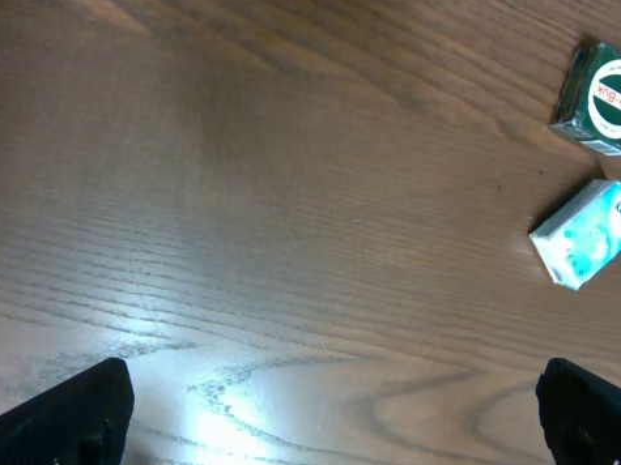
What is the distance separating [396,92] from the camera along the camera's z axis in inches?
11.31

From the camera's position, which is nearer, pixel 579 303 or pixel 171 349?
pixel 171 349

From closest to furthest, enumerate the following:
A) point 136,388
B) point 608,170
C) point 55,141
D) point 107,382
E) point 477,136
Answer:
point 107,382 → point 55,141 → point 136,388 → point 477,136 → point 608,170

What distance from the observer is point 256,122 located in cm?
27.0

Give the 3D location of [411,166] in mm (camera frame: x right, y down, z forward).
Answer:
(71, -47, 297)

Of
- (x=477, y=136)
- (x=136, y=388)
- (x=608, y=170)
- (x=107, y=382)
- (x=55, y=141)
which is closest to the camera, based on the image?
(x=107, y=382)

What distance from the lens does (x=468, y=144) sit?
11.99 inches

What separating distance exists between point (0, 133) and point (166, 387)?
0.587 feet

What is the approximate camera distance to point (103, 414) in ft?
0.294

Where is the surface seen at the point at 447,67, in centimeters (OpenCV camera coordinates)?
(9.6, -11.6, 29.3)

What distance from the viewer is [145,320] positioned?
0.894ft

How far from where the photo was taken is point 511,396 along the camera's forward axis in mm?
346

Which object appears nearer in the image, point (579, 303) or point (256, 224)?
point (256, 224)

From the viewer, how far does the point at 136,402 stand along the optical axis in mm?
278

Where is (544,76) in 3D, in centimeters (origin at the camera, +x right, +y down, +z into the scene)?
(17.7, -11.8, 31.1)

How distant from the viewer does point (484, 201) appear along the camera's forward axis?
1.030 ft

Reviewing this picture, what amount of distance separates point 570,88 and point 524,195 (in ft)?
0.278

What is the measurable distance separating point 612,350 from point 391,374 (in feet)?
0.704

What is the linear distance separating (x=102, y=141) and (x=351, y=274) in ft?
0.582

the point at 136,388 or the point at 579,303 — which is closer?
the point at 136,388

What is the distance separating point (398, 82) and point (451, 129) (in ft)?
0.171

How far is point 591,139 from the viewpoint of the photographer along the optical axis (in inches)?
12.03

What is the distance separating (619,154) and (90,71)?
0.378 m
